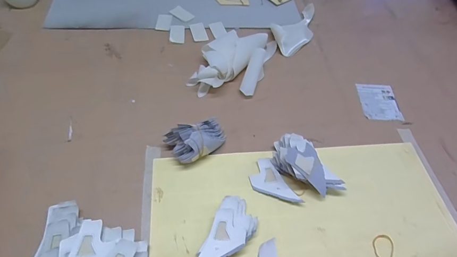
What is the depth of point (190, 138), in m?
0.443
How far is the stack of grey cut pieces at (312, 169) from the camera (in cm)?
45.0
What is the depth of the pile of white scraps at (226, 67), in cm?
57.7
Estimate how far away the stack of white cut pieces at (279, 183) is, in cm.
45.4
